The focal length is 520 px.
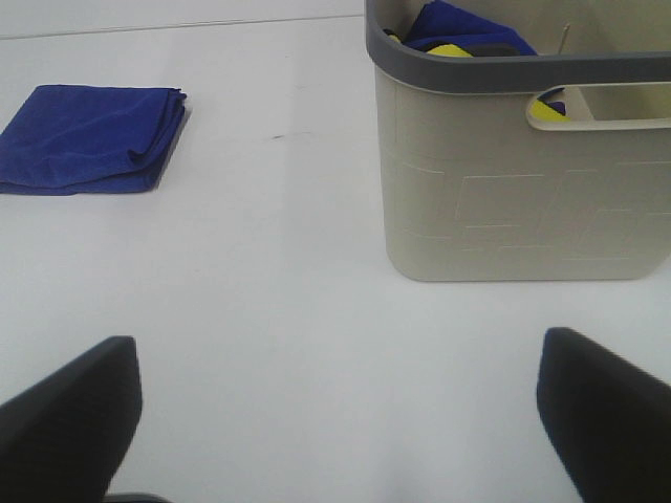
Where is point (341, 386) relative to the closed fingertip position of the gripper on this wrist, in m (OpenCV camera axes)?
(0.004, 0.079, 0.258)

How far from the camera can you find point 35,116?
0.56m

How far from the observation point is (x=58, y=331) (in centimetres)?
41.6

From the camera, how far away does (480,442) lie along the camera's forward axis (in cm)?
34.9

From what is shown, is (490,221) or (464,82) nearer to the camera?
(464,82)

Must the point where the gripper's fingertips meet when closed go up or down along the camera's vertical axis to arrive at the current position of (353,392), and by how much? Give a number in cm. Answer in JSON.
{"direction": "down", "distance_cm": 8.2}

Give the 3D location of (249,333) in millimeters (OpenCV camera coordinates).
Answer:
(-68, 78, 409)

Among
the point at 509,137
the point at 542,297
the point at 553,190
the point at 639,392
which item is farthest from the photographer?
the point at 542,297

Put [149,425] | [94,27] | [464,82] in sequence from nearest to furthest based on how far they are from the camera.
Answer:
[464,82] → [149,425] → [94,27]

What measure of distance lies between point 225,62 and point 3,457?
638mm

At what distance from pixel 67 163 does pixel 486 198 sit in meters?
0.39

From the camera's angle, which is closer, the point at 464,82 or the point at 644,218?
the point at 464,82

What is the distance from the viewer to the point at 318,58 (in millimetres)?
655

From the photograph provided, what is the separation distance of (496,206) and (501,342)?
113 mm

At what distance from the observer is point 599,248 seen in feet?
1.25

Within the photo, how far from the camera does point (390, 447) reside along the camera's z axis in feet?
1.14

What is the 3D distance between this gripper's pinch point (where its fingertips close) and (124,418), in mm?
46

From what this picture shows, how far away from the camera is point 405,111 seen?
0.29m

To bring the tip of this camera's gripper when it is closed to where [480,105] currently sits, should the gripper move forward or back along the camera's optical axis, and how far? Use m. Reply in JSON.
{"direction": "forward", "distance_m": 0.155}

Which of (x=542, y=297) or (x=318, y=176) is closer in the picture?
(x=542, y=297)

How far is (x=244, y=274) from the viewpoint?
1.463ft

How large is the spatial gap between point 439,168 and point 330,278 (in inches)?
6.33

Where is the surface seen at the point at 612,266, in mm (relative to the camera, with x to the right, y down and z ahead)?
(209, 25, 400)

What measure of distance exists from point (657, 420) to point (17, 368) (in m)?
0.43

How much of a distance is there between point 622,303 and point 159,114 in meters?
0.46

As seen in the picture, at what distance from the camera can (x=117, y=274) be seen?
451 mm

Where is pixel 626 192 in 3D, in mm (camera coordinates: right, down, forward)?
(180, -25, 328)
